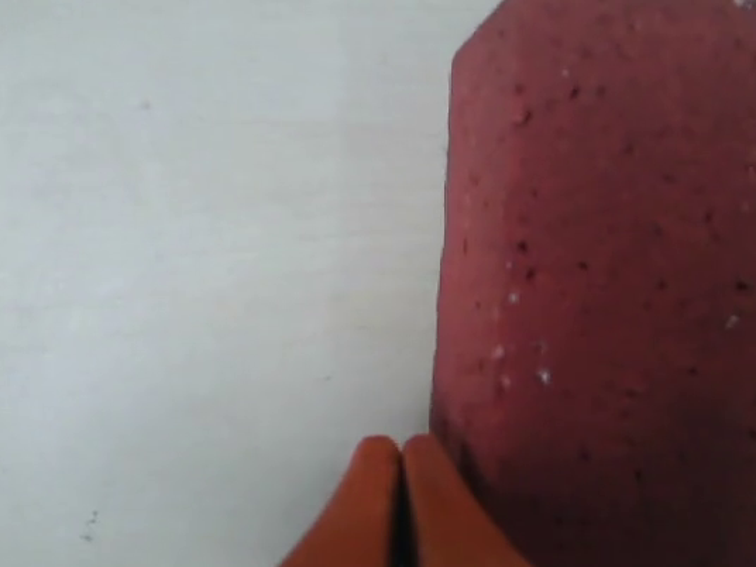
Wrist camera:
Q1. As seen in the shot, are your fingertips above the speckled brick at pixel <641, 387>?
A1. No.

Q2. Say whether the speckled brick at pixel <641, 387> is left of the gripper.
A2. No.

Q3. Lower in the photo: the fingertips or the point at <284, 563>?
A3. The point at <284, 563>.

